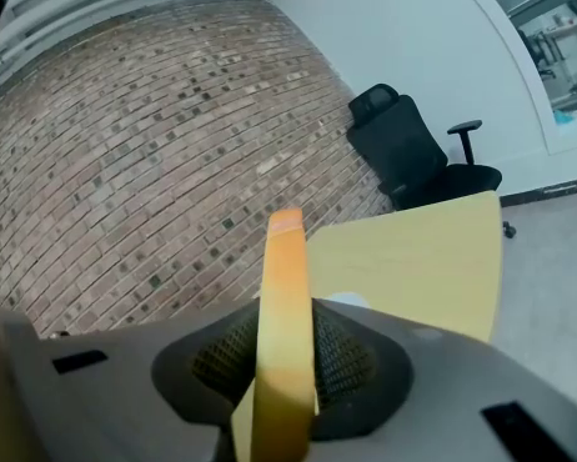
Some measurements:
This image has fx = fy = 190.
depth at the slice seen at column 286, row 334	88 mm
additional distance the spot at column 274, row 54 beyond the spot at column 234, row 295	146 mm
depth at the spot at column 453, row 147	977 mm
